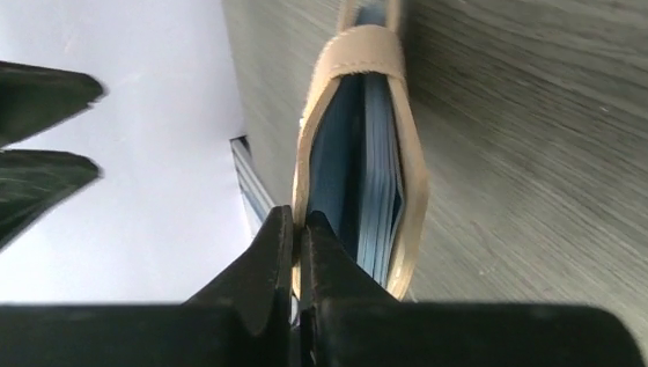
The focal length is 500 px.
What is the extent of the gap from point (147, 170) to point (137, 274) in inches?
6.69

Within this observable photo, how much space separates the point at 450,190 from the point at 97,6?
1.464 feet

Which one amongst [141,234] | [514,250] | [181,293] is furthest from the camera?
[181,293]

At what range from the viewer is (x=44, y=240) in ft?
1.996

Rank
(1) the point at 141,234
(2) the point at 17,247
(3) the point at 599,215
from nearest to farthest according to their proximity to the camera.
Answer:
(3) the point at 599,215
(2) the point at 17,247
(1) the point at 141,234

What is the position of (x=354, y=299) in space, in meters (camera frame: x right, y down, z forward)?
(0.005, 0.019, 0.082)

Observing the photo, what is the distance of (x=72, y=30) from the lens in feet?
1.634

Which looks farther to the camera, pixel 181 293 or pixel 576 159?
pixel 181 293

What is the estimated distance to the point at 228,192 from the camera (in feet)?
2.288

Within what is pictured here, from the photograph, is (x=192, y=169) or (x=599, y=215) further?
(x=192, y=169)

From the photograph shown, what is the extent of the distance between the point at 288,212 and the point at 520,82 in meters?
0.079

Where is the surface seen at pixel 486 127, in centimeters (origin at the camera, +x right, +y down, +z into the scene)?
(5.5, -1.9, 17.1)

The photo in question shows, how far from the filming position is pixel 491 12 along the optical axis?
15.0 cm

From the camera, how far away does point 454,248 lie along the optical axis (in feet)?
0.720

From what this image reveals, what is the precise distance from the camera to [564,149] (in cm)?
14.4

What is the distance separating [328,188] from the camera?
141 millimetres

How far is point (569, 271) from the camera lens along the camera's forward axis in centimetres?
15.8

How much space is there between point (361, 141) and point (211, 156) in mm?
531

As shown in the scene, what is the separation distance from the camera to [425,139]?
210mm

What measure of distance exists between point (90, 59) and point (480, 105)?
0.477m

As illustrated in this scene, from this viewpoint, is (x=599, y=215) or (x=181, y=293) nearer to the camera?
(x=599, y=215)

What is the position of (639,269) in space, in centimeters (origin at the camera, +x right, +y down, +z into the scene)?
(8.3, 2.2, 13.5)

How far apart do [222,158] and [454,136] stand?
507mm
